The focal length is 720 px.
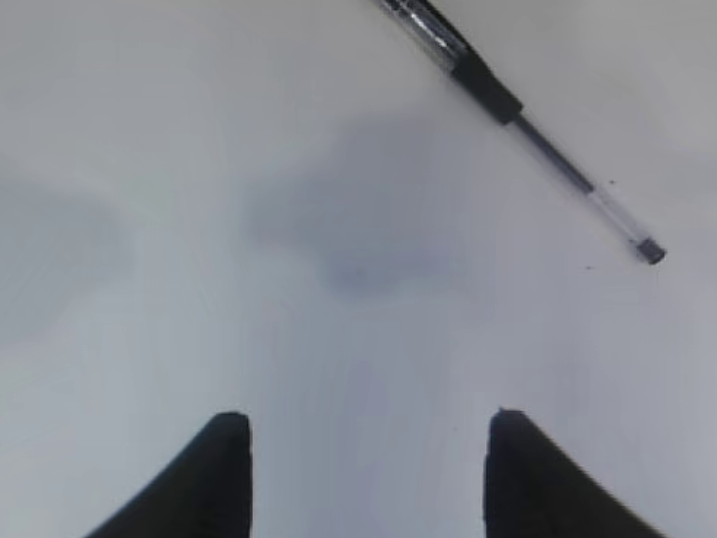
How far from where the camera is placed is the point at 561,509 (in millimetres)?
86

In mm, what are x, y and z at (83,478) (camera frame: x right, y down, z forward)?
(-93, 71, 243)

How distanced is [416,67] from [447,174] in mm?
42

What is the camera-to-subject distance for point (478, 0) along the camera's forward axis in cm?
28.1

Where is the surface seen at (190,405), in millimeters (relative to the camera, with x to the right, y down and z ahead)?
(-59, 48, 252)

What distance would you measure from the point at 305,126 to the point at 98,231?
0.270 feet

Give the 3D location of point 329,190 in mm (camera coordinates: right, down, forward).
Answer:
(-11, -29, 266)

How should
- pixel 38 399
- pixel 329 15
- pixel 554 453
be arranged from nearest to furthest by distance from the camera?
pixel 554 453
pixel 38 399
pixel 329 15

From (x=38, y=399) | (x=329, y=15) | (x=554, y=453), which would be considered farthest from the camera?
(x=329, y=15)

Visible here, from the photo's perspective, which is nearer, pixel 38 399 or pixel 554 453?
pixel 554 453

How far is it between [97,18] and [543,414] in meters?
0.219

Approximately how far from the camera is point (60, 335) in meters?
0.243

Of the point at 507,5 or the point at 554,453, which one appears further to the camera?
the point at 507,5

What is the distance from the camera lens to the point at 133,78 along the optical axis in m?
0.252

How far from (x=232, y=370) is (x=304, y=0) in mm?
137

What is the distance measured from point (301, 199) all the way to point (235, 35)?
63 mm

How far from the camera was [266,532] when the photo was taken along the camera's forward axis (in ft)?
0.840

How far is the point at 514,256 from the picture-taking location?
281mm

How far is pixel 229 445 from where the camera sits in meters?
0.103

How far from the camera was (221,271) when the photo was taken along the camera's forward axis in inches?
10.08

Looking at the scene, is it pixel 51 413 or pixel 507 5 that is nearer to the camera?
pixel 51 413

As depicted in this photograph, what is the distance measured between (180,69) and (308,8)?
53 millimetres

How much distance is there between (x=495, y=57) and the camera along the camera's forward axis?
0.282 metres
